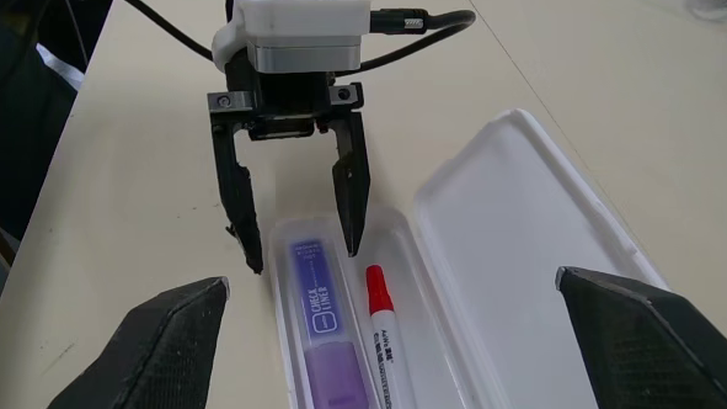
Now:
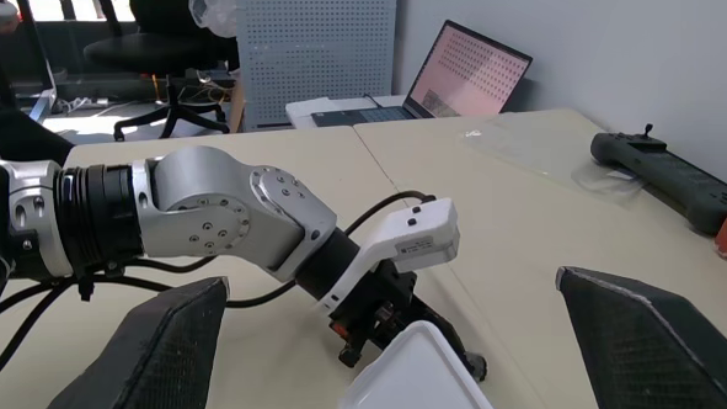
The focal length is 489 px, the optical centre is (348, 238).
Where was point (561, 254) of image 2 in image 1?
[661, 83]
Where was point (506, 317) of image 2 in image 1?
[592, 138]
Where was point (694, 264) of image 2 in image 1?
out of view
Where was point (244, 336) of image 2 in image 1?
[317, 138]
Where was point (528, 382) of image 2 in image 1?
[610, 199]
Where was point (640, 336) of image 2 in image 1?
on the gripper
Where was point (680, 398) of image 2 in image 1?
on the gripper
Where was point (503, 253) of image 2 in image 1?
[595, 78]
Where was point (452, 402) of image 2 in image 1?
[542, 183]
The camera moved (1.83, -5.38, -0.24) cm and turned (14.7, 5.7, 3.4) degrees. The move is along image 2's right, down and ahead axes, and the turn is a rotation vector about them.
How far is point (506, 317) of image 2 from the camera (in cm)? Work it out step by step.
In image 1: (592, 138)
Lens distortion: small
With the camera's turn undone = (592, 138) rotated by (-14.7, -5.7, -3.4) degrees = (527, 254)
Shift in y = 254 - 317 = -63 px
Pixels from centre = 254 - 238 = 16 px
Depth = (focal length * move down - pixels from centre * move ahead) / shift = (489 * (-5.38) - 16 * (-0.24)) / (-63) = (-2630.82 - (-3.84)) / (-63) = -2626.98 / (-63) = 41.7 cm
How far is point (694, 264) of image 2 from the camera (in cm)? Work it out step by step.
In image 1: out of view, so can't triangulate
Estimated depth ≈ 49.1 cm
